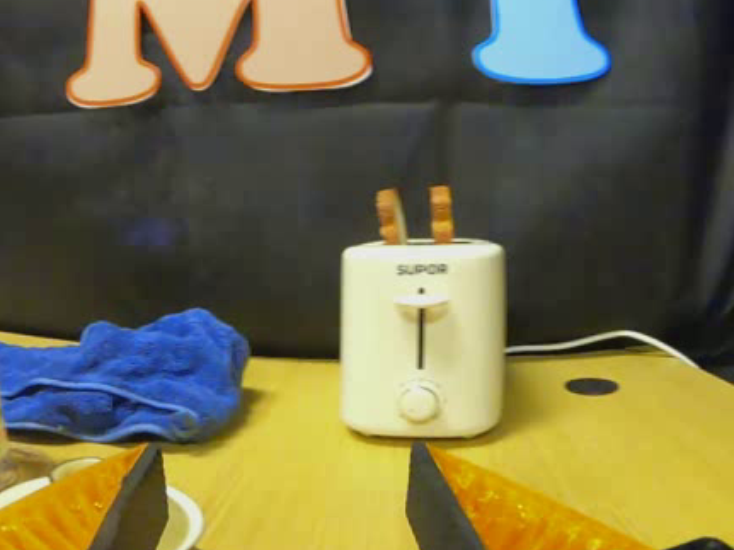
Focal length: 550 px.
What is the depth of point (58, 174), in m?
0.697
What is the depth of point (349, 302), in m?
0.429
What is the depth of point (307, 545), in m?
0.250
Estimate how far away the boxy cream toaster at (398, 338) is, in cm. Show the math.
Actual size ~ 12.8 cm
Opposite edges: (341, 338), (504, 338)
Size in the image = 504 - 341 = 163 px
Distance from the camera = focal length * actual size / size in the image = 550 * 12.8 / 163 = 43.2 cm
